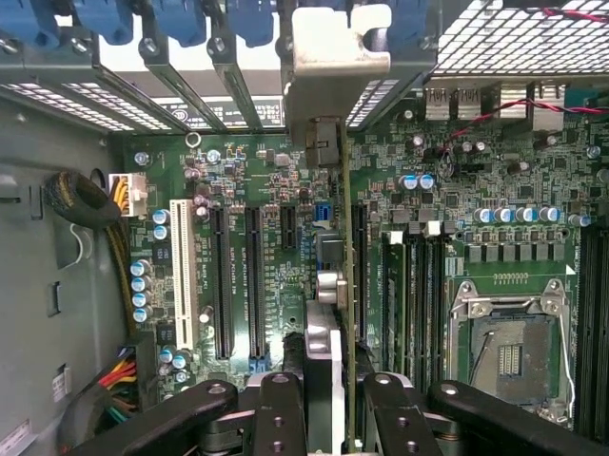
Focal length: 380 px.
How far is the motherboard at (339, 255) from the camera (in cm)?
23.1
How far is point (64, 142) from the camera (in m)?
0.172
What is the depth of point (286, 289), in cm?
22.5
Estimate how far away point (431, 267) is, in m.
0.227
